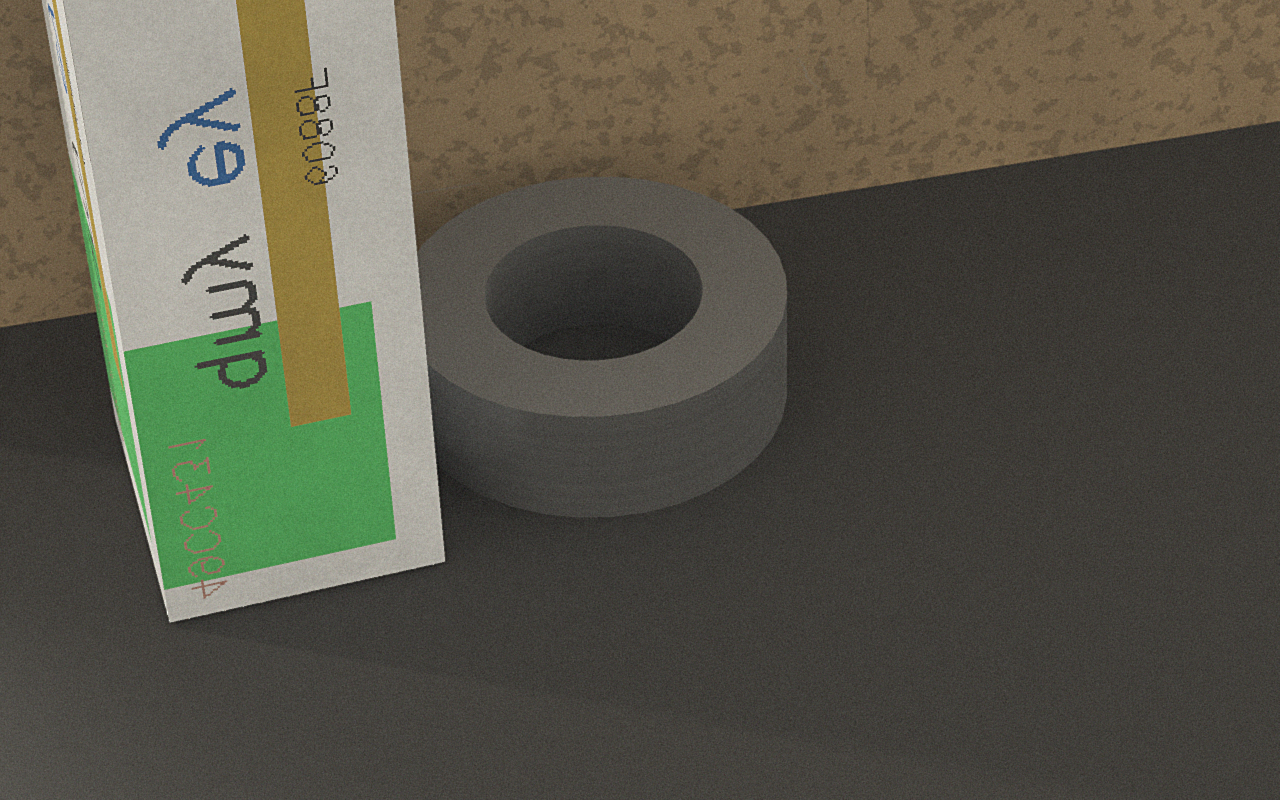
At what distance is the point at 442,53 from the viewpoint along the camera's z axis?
1.565 ft

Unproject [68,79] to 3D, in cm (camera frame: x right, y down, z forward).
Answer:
(-7.2, -4.0, 39.8)

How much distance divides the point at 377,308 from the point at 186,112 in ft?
0.137

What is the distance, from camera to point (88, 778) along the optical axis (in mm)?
417

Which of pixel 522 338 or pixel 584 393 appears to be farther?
pixel 522 338

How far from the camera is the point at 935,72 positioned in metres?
0.501

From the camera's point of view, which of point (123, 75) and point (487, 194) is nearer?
point (123, 75)

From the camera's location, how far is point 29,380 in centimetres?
48.0

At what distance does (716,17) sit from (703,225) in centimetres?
3.4

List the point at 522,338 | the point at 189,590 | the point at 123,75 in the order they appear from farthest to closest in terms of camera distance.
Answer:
1. the point at 522,338
2. the point at 189,590
3. the point at 123,75

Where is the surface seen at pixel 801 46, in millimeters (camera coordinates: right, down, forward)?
(25, -55, 491)

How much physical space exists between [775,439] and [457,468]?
4.7 centimetres

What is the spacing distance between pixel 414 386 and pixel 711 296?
5.6 centimetres

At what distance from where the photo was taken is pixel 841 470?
0.459 metres

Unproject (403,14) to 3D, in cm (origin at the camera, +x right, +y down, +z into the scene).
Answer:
(-3.5, -5.7, 47.1)

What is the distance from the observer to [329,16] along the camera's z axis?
38.4cm

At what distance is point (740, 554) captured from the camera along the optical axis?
1.464 ft

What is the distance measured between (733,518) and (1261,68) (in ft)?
0.425

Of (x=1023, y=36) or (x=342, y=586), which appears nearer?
(x=342, y=586)

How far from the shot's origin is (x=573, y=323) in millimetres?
486

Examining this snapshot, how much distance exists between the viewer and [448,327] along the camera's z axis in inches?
17.99

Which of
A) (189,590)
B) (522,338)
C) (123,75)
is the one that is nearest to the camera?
(123,75)

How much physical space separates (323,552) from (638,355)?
5.3 cm
